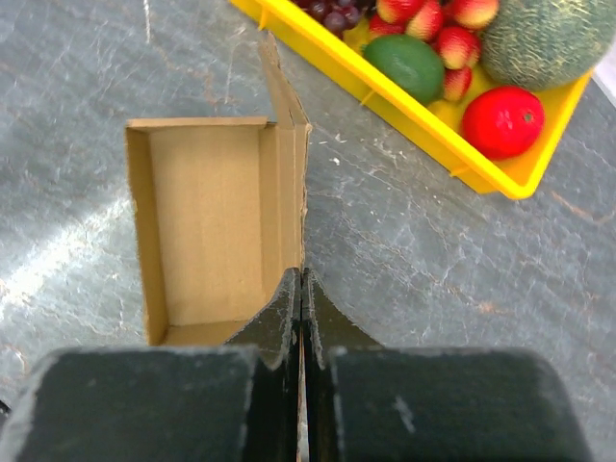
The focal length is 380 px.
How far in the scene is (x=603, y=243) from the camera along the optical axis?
0.466 m

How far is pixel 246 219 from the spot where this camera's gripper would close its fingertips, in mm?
180

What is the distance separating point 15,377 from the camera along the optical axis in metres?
0.032

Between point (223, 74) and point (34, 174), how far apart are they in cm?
19.0

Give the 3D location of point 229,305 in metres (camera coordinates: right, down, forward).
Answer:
(-0.067, 0.065, 0.329)

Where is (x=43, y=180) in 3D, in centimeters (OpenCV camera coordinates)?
(-22.4, -4.3, 31.7)

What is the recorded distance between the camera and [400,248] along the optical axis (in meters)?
0.395

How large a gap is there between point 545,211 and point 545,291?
95mm

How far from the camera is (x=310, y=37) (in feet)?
1.077

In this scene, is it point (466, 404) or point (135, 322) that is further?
point (135, 322)

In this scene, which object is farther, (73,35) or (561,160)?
(561,160)

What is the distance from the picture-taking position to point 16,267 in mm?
306

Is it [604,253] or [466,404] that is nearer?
[466,404]

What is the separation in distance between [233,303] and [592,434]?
0.315m

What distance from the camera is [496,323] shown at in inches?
16.37

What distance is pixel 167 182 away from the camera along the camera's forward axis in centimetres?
29.9

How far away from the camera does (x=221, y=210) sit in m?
0.315

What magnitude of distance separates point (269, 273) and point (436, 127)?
202 mm

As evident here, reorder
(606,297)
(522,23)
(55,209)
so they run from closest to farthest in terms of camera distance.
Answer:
(55,209) → (522,23) → (606,297)

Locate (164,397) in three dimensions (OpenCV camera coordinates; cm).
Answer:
(-1.2, 1.4, 3.2)

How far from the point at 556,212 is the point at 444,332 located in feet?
0.693

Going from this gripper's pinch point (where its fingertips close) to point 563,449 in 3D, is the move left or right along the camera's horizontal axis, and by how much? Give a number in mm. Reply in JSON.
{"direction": "right", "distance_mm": 22}

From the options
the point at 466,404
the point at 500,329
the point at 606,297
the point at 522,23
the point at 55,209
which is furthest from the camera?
the point at 606,297

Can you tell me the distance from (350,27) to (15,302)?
385mm

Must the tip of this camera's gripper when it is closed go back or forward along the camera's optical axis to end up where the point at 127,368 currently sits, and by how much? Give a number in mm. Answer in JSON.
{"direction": "back", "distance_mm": 116}

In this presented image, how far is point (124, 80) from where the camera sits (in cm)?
34.1

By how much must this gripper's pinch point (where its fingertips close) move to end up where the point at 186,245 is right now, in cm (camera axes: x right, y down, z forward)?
(-9.7, -0.6, 16.3)
